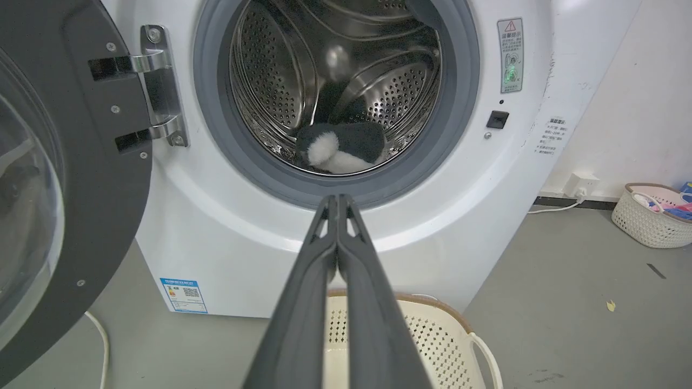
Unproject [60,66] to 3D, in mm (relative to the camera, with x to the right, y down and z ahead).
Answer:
(-233, -101, 207)

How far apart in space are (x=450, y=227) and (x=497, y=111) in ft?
0.582

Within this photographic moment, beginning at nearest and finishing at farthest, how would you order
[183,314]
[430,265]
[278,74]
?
[430,265]
[183,314]
[278,74]

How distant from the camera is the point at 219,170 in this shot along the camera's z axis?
0.374 meters

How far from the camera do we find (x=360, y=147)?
58.6cm

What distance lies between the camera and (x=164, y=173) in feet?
1.159

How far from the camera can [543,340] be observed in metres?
0.589

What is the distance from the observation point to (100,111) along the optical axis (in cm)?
24.3

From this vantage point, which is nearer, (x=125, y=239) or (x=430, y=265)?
(x=125, y=239)

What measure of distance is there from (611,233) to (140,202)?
1.413m

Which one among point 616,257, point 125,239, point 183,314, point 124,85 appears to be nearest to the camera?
point 124,85

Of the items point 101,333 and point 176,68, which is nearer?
point 176,68

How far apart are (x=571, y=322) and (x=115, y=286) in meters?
1.102

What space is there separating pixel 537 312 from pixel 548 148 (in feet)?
1.767

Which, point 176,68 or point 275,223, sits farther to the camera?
point 275,223

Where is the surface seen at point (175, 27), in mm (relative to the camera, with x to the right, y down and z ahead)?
(-178, -173, 278)

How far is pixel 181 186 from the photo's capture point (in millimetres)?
369

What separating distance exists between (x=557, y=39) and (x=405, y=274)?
0.385 metres

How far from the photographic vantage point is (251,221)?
420mm

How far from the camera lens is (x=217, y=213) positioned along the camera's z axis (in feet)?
1.309

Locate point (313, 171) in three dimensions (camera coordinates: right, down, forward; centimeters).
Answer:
(-5.1, -2.9, 48.1)

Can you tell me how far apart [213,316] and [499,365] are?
611mm

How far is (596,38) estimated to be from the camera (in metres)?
0.261
